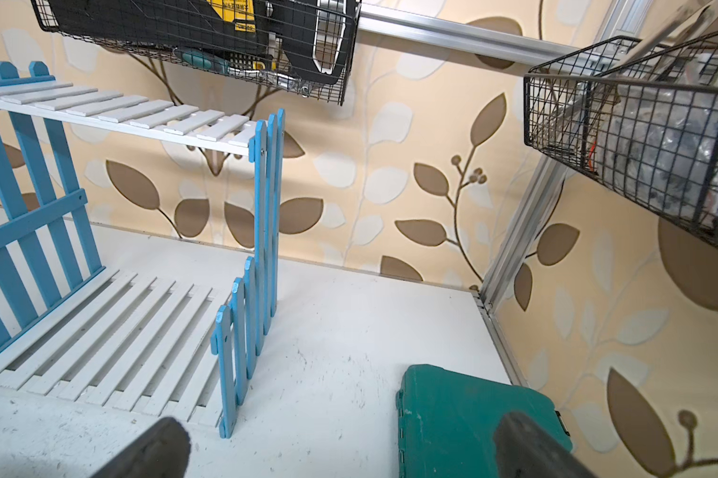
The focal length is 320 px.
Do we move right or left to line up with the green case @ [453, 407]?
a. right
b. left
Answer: a. right
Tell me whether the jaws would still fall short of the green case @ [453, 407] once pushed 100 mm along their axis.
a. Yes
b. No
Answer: a. Yes
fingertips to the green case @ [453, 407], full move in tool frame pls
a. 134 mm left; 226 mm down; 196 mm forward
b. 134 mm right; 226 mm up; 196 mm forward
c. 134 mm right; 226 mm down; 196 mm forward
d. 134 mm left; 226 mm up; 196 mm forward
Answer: c. 134 mm right; 226 mm down; 196 mm forward
